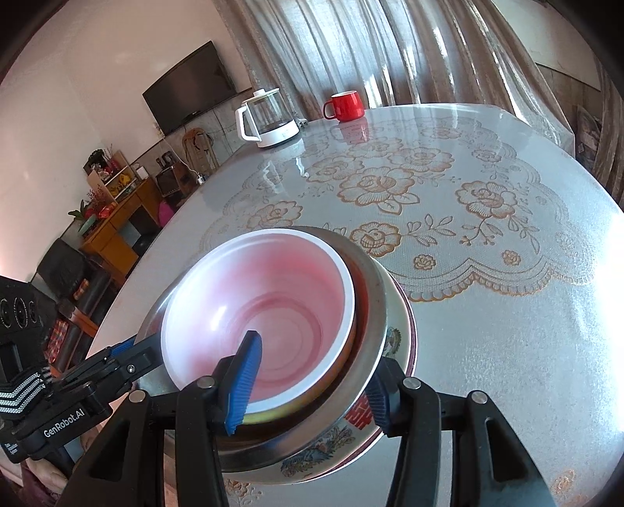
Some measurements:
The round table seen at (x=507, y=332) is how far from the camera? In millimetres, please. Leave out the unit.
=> 130
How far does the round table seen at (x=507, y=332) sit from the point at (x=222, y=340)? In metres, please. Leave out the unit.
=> 0.210
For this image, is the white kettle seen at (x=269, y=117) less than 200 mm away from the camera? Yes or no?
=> No
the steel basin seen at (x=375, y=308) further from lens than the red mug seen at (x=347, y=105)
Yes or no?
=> No
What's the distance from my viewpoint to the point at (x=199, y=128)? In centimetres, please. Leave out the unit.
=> 181.6
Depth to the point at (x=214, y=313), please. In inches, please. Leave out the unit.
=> 5.9
